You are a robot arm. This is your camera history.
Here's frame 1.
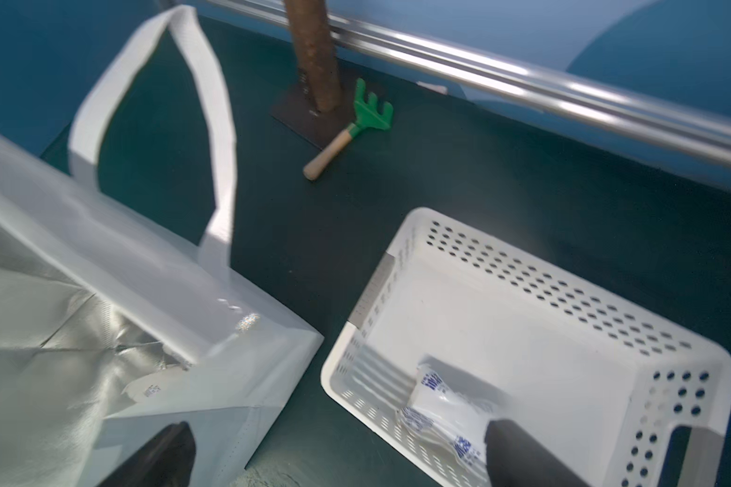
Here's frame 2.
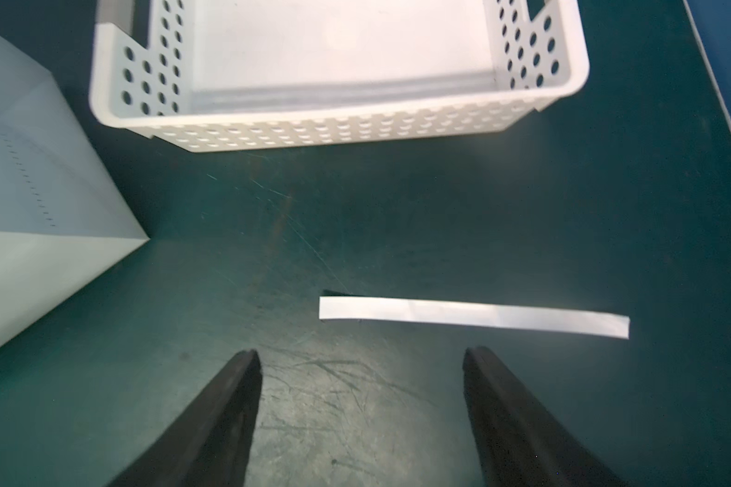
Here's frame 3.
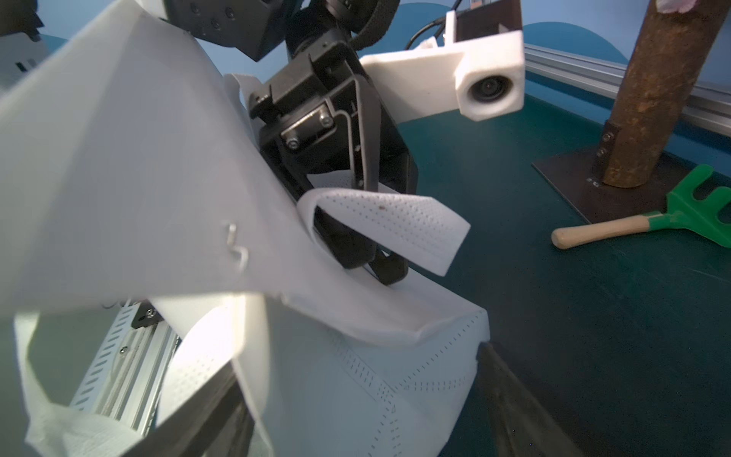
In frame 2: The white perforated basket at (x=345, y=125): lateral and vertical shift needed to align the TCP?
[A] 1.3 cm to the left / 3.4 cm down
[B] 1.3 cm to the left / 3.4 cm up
[B]
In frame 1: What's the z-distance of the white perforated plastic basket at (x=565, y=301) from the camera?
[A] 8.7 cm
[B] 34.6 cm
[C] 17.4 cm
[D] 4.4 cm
[B]
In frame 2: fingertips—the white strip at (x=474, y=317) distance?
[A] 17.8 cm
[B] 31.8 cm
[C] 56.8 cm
[A]
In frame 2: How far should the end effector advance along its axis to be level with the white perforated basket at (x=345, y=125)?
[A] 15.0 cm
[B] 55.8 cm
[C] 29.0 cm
[A]
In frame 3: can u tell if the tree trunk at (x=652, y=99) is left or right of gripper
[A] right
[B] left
[A]
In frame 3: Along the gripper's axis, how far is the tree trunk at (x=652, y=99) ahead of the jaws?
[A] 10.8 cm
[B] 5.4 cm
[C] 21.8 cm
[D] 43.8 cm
[C]
